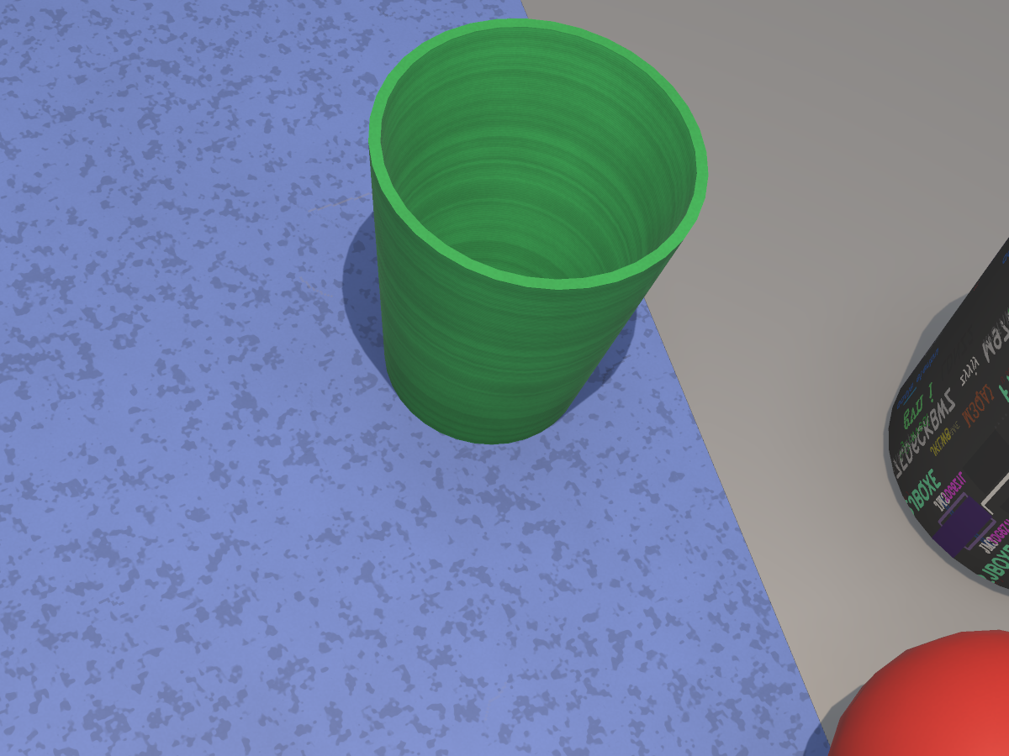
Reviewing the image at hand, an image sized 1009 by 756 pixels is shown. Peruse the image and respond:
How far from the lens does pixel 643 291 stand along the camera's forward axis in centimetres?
40.6

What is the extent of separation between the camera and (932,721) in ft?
1.216

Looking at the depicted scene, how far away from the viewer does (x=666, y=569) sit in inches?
18.02

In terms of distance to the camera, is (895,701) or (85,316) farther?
(85,316)

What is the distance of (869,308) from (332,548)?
194mm

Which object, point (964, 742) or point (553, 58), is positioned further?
point (553, 58)

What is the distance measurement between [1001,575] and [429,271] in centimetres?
19.5

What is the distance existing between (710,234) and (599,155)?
0.089 metres

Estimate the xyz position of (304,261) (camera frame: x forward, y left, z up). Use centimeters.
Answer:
(49.4, 6.2, 3.6)

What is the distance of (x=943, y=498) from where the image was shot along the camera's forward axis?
456 millimetres

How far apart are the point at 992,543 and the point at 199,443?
22.7 cm

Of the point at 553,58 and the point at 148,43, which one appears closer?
the point at 553,58

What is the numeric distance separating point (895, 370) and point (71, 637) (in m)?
0.263

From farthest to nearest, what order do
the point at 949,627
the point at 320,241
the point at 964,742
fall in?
the point at 320,241, the point at 949,627, the point at 964,742

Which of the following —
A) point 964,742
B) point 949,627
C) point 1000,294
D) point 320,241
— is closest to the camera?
point 964,742

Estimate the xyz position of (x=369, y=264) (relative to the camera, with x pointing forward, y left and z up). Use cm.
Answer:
(49.7, 4.2, 3.5)

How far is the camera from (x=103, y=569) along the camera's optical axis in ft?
1.417

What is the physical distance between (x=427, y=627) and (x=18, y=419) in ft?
0.427

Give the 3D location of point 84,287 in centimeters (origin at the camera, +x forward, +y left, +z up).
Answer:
(47.7, 12.5, 2.7)

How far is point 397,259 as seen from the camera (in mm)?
402

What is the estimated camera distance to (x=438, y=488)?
1.510 feet

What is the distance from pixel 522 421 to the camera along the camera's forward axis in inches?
17.97

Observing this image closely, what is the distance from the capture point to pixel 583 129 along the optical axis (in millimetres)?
443
